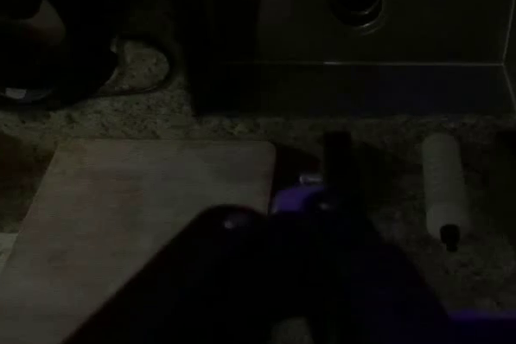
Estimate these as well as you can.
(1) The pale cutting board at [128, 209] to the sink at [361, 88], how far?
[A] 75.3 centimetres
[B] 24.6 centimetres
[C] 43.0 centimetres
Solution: C
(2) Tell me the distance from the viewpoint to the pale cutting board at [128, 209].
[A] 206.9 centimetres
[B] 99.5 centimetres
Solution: B
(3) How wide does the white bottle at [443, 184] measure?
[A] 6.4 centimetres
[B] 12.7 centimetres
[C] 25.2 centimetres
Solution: A
